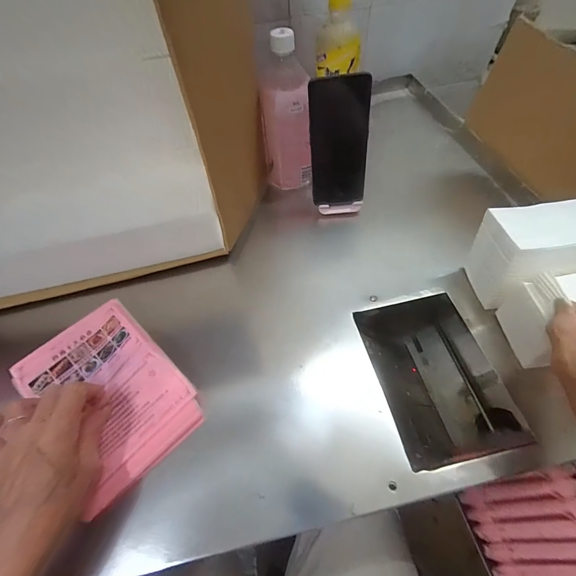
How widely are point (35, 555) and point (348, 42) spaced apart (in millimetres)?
615

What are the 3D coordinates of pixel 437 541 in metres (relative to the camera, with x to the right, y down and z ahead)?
(0.375, 0.636, 0.743)

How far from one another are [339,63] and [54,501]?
0.575m

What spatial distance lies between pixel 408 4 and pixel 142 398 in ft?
2.576

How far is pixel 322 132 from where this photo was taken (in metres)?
0.394

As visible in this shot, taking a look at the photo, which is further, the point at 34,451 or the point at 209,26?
the point at 209,26

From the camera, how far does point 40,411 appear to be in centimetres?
25.7

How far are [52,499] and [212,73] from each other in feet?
1.226

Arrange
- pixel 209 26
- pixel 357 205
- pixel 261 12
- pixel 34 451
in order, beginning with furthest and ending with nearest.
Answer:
pixel 261 12
pixel 357 205
pixel 209 26
pixel 34 451

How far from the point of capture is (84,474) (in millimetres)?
237

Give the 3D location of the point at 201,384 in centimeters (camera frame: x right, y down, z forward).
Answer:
(-14.9, 16.6, 51.0)

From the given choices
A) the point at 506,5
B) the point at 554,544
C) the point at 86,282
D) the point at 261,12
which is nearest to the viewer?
the point at 554,544

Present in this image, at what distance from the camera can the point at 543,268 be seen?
29.6cm

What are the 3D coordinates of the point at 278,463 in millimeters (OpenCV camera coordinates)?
(-16, 303, 510)

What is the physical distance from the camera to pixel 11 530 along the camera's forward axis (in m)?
0.201

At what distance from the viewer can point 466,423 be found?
42.3 centimetres

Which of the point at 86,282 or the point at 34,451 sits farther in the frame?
the point at 86,282

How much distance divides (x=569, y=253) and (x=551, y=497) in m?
0.243

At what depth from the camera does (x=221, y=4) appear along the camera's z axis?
0.850ft

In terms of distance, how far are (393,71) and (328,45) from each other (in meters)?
0.303

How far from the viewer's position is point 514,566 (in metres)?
0.298

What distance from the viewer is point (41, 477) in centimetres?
21.7

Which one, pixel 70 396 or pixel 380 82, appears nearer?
pixel 70 396
